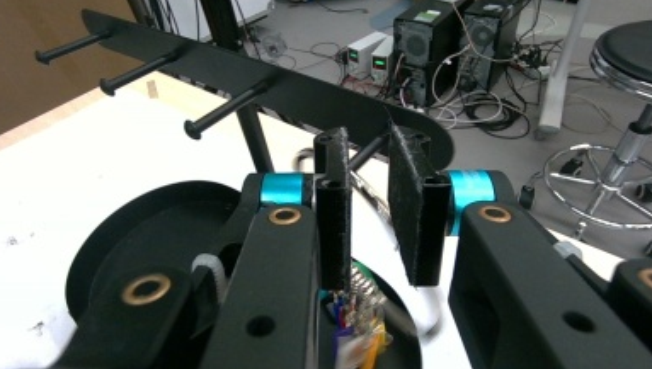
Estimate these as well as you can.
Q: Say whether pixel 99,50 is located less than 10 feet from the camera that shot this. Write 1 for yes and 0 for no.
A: 1
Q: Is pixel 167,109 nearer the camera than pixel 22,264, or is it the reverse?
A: Pixel 22,264
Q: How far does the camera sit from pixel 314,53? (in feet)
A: 6.6 feet
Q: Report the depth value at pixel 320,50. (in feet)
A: 6.6 feet
